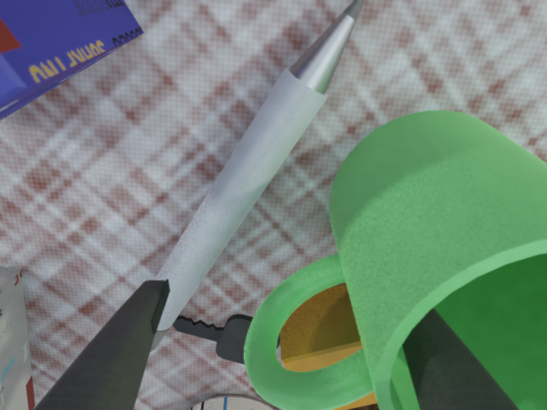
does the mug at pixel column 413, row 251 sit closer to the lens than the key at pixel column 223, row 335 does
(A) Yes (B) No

A

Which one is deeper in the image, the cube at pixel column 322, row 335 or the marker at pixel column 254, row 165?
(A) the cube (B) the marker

A

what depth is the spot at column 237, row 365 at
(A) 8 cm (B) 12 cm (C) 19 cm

C

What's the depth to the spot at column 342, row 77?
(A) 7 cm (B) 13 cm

B

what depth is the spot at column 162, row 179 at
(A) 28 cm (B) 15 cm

B

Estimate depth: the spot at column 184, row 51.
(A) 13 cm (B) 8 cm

A

